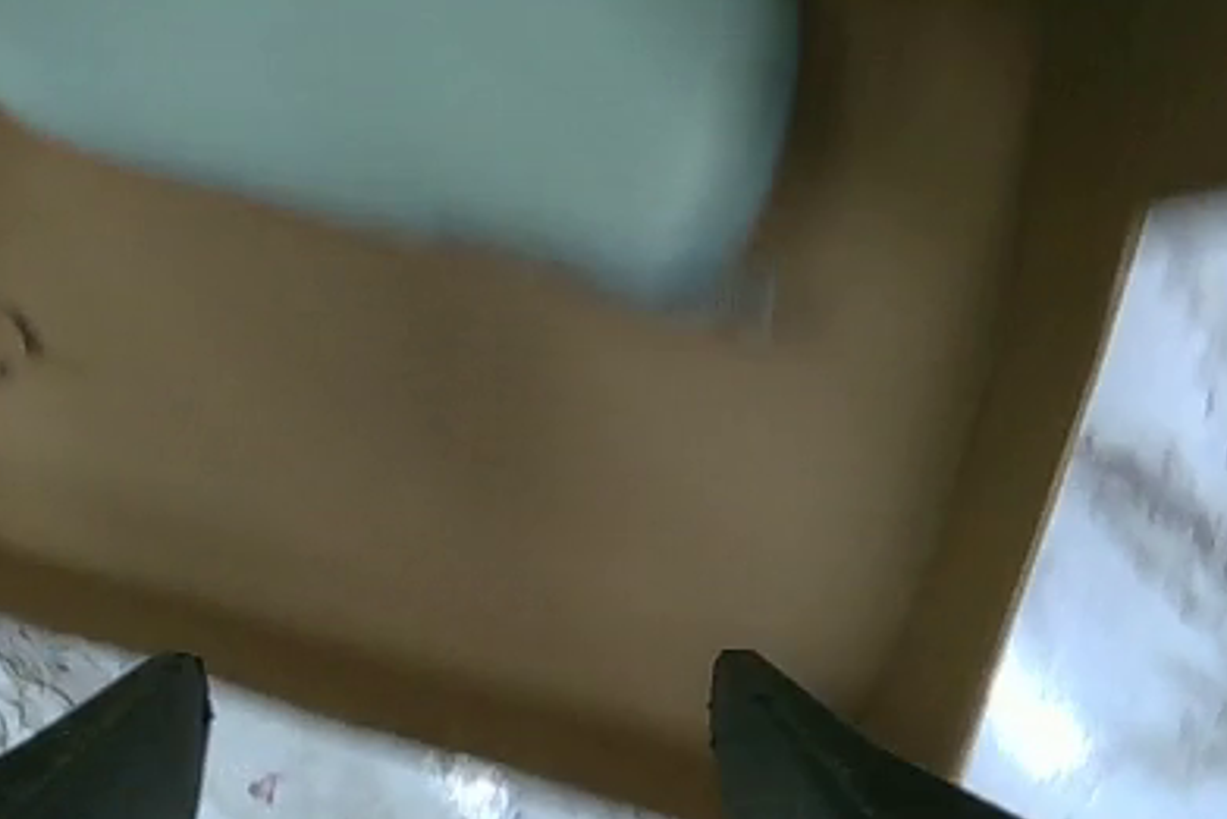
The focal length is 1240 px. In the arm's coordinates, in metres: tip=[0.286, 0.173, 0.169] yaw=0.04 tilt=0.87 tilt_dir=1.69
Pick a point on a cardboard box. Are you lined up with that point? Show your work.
Cardboard box: at (444, 497)
Where the gripper would land if lowered straight down: (542, 593)
Gap right in the picture ≈ -0.023 m
Gap up in the picture ≈ 0.023 m
Picture right, in the arm's axes = (cos(yaw), sin(yaw)) = (cos(0.04), sin(0.04)) = (0.999, 0.040)
Picture up, in the arm's axes = (-sin(yaw), cos(yaw)) = (-0.040, 0.999)
Move = gap right · picture right + gap up · picture up = -0.023 · (0.999, 0.040) + 0.023 · (-0.040, 0.999) = (-0.024, 0.022) m
New position = tip + move = (0.286, 0.173) + (-0.024, 0.022) = (0.262, 0.195) m
Length of the move = √((-0.024)² + 0.022²) = 0.033 m
Lined up (within 0.02 m)? 0.033 ≥ 0.02, so no
